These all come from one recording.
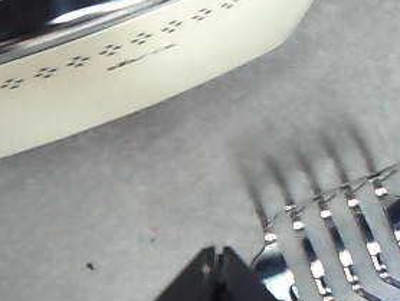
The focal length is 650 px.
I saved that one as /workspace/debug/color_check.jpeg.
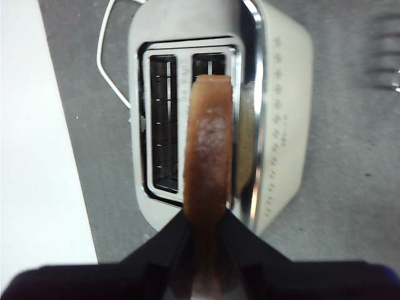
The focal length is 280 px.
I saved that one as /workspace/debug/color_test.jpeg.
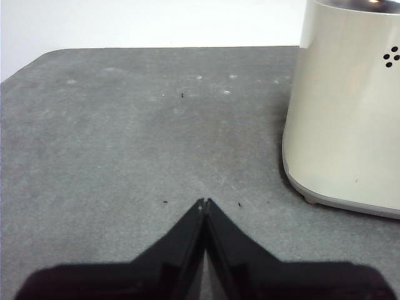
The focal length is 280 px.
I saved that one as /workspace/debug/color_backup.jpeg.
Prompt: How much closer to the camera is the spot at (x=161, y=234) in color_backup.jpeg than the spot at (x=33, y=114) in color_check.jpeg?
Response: 65 mm

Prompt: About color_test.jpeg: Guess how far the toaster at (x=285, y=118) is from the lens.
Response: 281 mm

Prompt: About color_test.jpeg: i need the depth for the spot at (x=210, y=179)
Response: 107 mm

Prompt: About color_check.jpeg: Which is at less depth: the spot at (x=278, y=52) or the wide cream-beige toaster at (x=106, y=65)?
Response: the wide cream-beige toaster at (x=106, y=65)

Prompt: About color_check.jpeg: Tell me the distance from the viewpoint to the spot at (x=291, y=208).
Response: 402 mm

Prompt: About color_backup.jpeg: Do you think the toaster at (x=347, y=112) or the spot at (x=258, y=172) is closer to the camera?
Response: the toaster at (x=347, y=112)

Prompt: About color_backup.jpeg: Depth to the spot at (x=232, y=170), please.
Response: 313 mm

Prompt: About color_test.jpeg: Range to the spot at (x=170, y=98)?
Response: 322 mm

